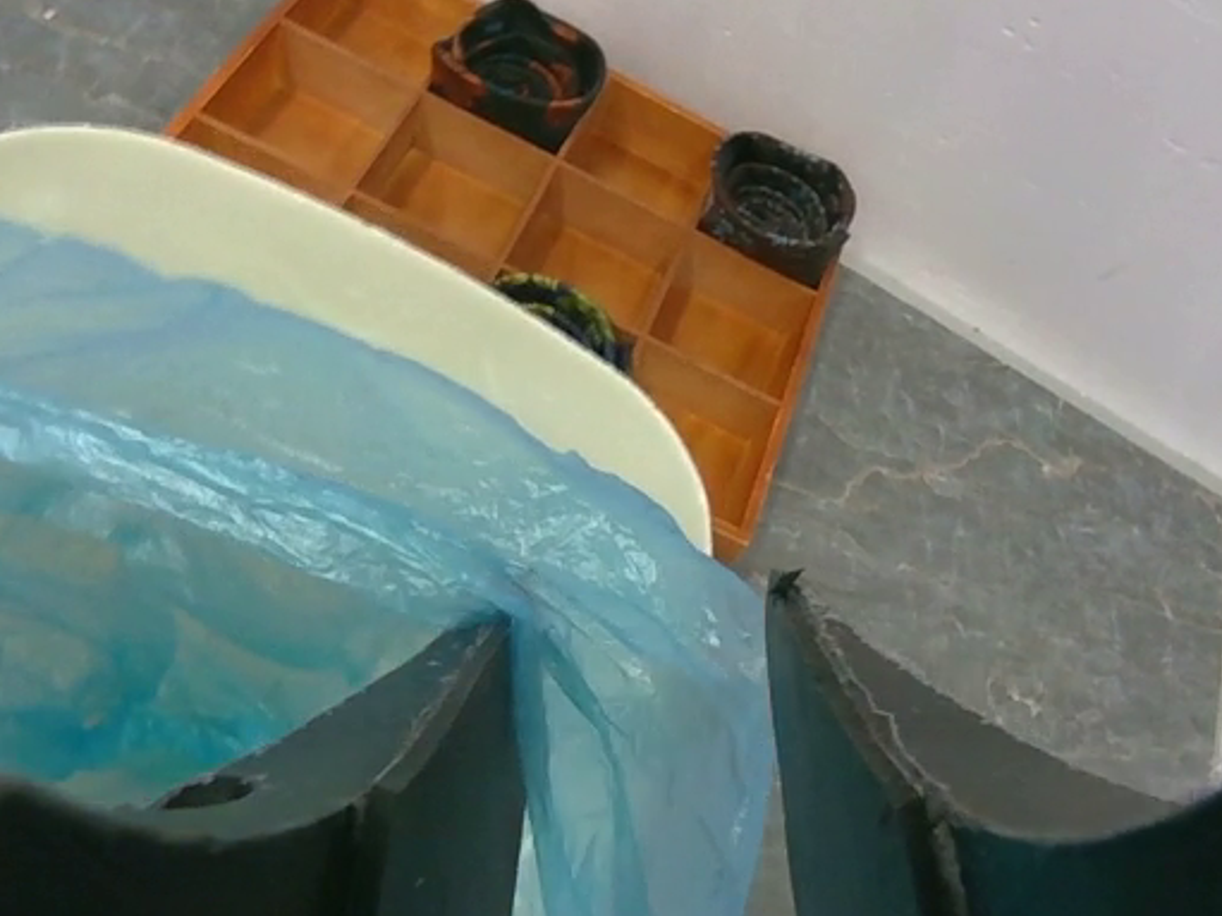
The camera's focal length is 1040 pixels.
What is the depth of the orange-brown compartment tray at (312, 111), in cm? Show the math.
Real span ≈ 35.6 cm
Opposite edges: (281, 3), (797, 403)
Apparent span = √((797 − 281)² + (403 − 3)²) = 653 px
Distance from the camera = focal length × real span ÷ apparent span = 1040 × 35.6 ÷ 653 = 56.7 cm
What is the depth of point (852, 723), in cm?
8.9
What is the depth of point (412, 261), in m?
0.263
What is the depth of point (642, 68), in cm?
65.6
